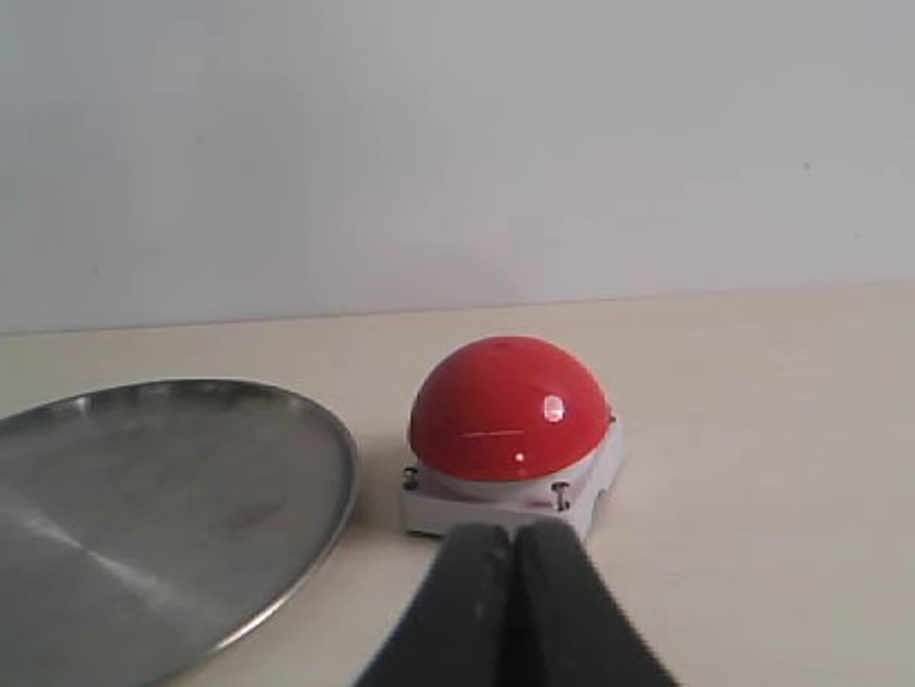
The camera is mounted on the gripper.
need width of the red button located at (505, 409)
Use centimeters.
around 8.6 cm
